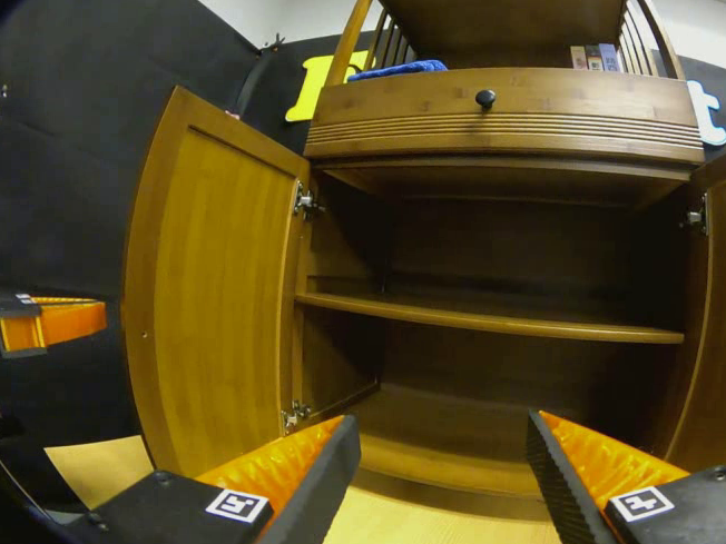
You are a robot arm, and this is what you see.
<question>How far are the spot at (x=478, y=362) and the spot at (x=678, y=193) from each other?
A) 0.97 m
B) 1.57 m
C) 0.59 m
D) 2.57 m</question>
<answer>C) 0.59 m</answer>
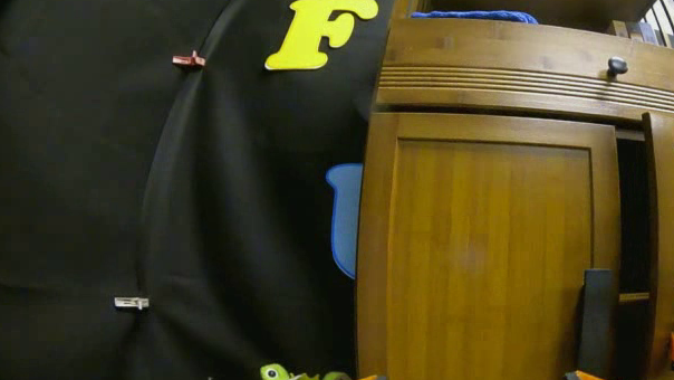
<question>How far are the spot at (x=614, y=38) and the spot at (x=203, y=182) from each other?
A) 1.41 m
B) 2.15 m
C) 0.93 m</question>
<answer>C) 0.93 m</answer>
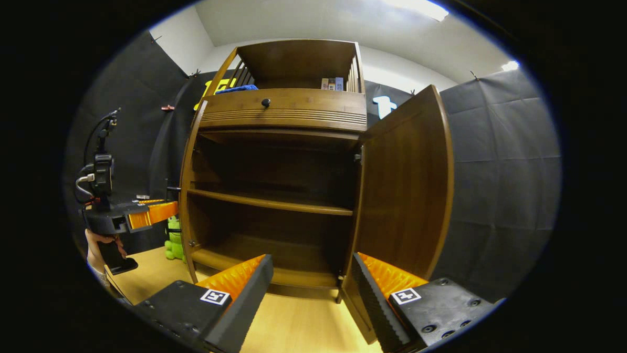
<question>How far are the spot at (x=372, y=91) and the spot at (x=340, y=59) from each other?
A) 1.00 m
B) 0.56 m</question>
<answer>B) 0.56 m</answer>
